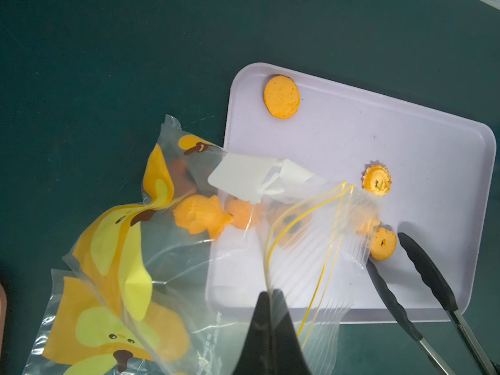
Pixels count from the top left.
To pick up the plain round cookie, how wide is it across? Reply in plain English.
It measures about 41 millimetres.
